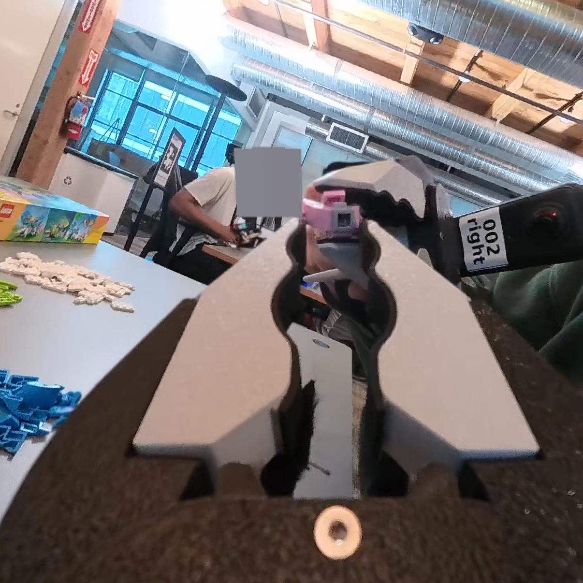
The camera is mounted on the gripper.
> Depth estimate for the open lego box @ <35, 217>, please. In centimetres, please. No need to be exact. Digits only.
63
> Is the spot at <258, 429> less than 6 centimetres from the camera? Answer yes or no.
No
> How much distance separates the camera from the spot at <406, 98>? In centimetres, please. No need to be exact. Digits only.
451
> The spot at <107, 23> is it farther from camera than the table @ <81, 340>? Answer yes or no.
Yes
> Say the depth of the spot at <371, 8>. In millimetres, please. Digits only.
3904
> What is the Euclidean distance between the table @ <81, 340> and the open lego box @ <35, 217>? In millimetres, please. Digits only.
347
